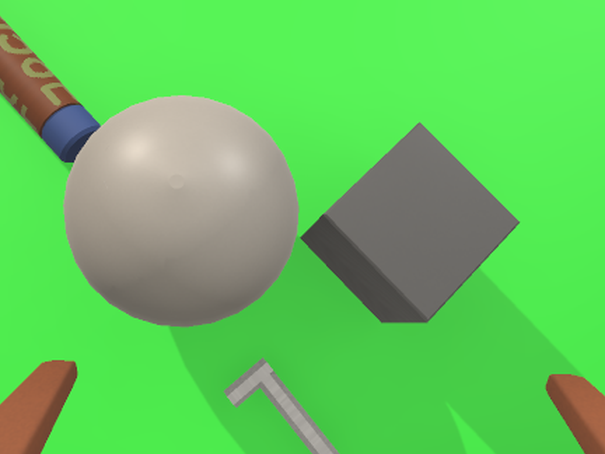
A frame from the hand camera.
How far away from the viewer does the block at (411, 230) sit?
~12.7 cm

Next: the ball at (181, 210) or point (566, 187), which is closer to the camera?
the ball at (181, 210)

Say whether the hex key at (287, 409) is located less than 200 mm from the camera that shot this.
yes

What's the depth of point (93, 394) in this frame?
~14.1 cm

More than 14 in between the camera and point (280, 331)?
no

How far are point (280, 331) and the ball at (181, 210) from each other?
~6.7 cm

